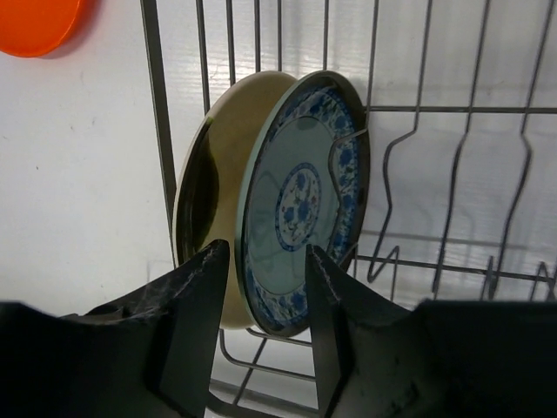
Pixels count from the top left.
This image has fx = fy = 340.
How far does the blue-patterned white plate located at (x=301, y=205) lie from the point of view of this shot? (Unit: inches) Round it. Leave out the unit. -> 8
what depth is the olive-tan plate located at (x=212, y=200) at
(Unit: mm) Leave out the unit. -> 158
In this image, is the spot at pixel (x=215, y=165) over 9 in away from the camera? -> No.
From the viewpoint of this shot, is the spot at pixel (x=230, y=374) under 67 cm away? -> Yes.
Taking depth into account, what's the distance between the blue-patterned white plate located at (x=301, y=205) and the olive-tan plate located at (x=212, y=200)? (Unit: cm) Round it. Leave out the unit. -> 6
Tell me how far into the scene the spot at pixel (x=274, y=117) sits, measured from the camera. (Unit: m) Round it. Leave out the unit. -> 0.14
